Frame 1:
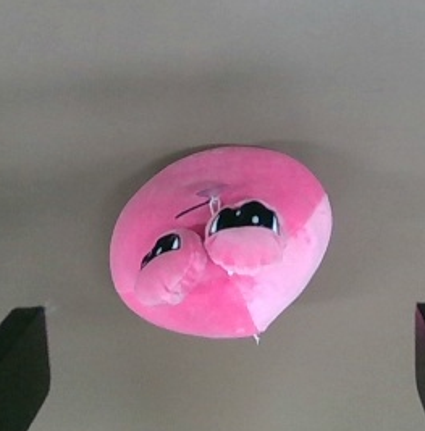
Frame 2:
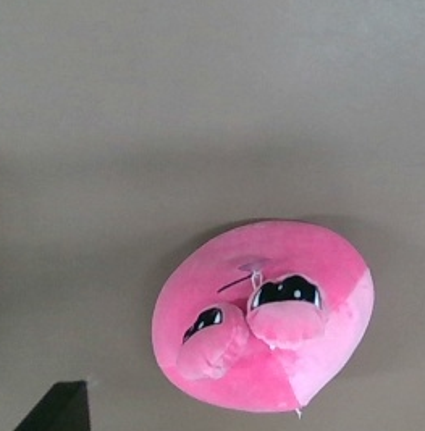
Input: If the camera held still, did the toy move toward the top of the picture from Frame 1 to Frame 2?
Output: no
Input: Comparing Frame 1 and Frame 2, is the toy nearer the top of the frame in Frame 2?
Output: no
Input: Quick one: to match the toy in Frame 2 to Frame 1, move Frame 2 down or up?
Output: up
